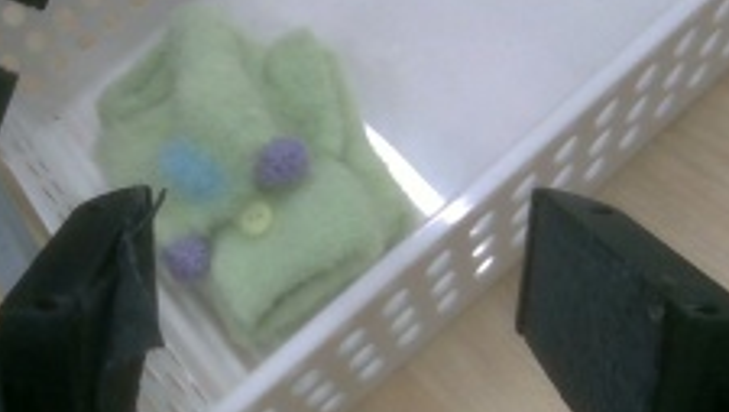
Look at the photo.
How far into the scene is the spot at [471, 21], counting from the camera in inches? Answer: 11.2in
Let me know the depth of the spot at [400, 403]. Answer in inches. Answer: 8.7in
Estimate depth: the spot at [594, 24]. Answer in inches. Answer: 10.7in
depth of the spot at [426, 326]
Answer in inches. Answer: 8.3in
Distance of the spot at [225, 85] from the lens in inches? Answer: 8.5in
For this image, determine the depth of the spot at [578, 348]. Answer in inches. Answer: 3.5in
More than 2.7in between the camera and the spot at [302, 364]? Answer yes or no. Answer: yes
